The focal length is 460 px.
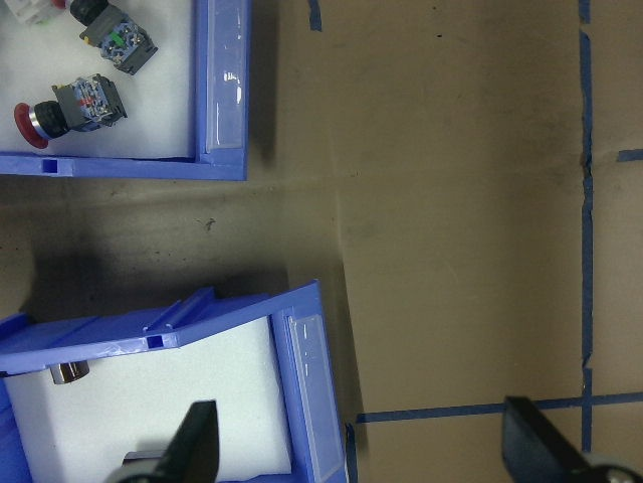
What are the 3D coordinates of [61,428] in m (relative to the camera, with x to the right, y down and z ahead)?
(-0.256, 0.182, 0.449)

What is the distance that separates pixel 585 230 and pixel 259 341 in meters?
0.323

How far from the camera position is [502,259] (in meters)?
0.443

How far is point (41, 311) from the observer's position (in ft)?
1.507

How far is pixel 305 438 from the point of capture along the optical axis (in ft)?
1.318

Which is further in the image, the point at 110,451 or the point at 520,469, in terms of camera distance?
the point at 110,451

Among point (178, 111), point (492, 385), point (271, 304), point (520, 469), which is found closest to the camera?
point (520, 469)

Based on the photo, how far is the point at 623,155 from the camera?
0.426m

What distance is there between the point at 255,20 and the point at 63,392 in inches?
15.39

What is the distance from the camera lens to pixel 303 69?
42.1 centimetres

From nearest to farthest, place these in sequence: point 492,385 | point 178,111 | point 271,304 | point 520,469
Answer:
point 520,469 → point 271,304 → point 178,111 → point 492,385

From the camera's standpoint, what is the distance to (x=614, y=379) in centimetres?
45.9

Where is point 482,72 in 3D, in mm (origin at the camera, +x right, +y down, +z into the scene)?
(142, -151, 418)

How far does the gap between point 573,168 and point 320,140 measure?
0.770ft

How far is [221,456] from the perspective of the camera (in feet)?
1.480

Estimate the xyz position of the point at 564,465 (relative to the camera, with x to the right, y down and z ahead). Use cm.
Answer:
(5.6, 5.3, 10.9)

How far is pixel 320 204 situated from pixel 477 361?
0.218 m

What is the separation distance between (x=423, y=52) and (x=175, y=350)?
0.356m

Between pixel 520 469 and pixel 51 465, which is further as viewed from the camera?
pixel 51 465

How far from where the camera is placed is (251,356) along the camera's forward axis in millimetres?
435

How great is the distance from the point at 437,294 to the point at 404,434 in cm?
14.8

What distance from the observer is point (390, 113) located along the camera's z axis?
1.393ft
